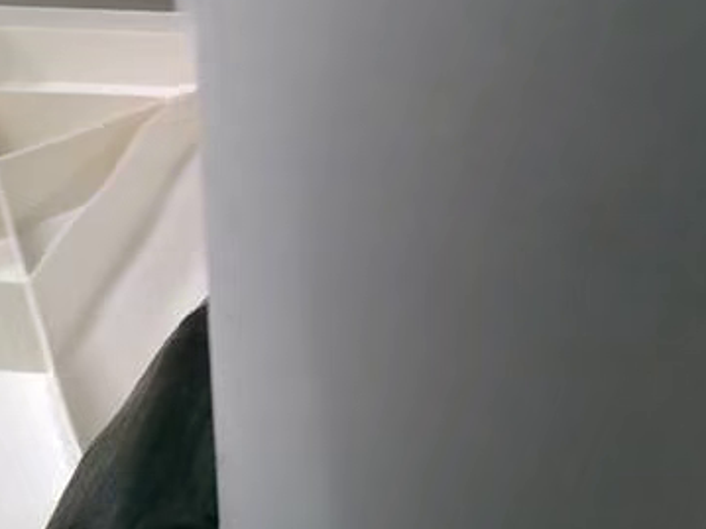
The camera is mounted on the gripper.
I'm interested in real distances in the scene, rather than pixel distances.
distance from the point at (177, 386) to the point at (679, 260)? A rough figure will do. Around 4 centimetres
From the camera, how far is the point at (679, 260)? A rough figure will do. Around 5 centimetres
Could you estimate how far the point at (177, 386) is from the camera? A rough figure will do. Around 7 centimetres
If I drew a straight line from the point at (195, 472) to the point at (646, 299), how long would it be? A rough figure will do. Around 4 centimetres
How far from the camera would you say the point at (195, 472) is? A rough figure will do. Around 7 centimetres
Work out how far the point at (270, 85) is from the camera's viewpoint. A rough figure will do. Around 6 centimetres
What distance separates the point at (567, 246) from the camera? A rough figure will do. Around 5 centimetres
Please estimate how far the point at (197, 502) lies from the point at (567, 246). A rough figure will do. Around 3 centimetres
